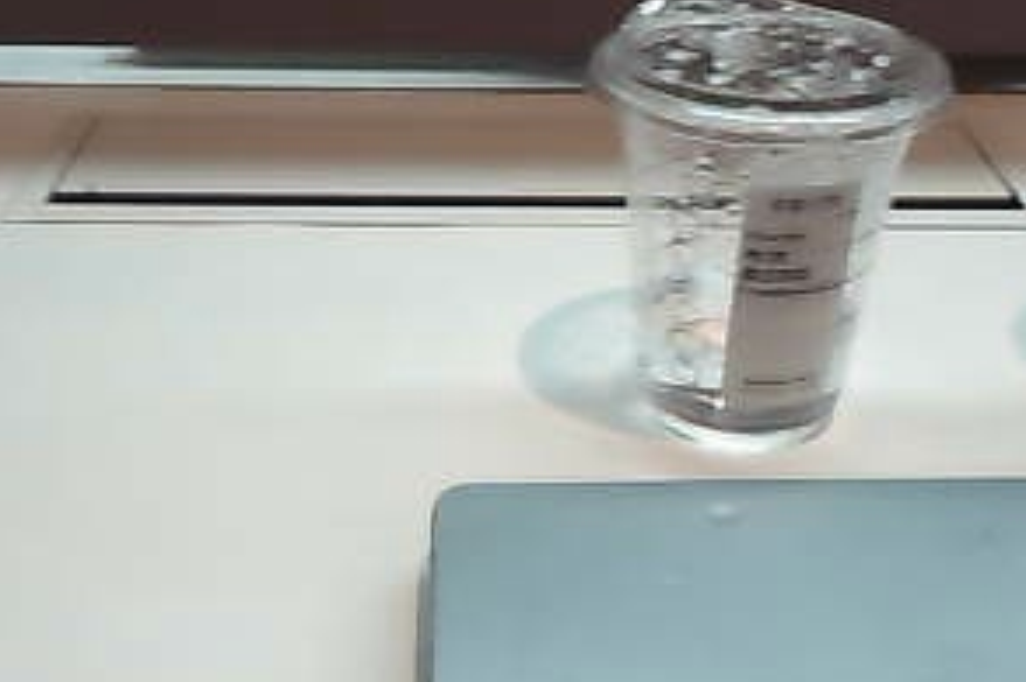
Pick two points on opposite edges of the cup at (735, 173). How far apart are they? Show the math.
True size ≈ 12.2 cm
Edges: (652, 406), (797, 4)
Apparent size = √((797 − 652)² + (406 − 4)²) = 427 px
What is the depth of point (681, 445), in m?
0.459
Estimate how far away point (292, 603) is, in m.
0.390
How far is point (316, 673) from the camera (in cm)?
36.7
